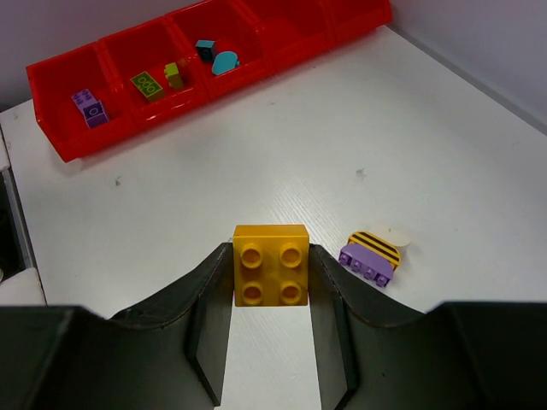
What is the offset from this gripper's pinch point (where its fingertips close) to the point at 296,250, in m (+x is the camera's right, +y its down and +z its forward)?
(0.010, -0.002, -0.016)

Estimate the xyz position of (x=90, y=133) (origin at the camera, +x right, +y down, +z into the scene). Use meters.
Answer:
(-0.270, -0.105, 0.500)

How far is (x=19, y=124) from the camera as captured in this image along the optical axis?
0.59 metres

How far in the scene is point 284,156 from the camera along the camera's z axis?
49.6cm

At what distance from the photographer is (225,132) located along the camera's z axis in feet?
1.74

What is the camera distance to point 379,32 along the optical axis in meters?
0.62

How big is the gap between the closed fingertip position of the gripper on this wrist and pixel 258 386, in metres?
0.26

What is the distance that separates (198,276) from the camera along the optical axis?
0.344ft

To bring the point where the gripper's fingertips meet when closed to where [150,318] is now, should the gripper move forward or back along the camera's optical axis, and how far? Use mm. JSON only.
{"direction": "back", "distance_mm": 79}

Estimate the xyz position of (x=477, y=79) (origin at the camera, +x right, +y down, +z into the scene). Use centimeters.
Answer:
(35.1, -21.0, 56.5)

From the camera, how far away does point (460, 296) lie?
0.38 m

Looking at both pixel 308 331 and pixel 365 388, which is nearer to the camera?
pixel 365 388

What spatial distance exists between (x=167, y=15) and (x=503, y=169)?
58.0 centimetres

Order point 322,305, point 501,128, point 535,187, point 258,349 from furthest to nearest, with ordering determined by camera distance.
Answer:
point 501,128, point 535,187, point 258,349, point 322,305

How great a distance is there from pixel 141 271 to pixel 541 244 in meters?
0.49

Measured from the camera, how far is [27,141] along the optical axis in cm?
56.3

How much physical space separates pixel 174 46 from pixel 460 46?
47.4 cm

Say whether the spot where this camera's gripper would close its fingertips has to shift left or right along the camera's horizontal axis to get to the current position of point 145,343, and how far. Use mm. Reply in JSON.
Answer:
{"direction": "left", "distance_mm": 19}

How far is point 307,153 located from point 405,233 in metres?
0.18

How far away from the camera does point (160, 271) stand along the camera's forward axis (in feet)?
1.39

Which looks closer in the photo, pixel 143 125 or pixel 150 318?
pixel 150 318

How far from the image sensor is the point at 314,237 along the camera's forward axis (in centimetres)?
42.8

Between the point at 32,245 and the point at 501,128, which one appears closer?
the point at 32,245

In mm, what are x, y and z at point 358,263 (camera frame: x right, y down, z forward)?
(99, 67, 378)

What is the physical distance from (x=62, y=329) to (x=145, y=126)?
0.54 m

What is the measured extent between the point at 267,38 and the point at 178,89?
0.18 metres

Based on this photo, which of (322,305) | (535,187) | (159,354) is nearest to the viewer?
(159,354)
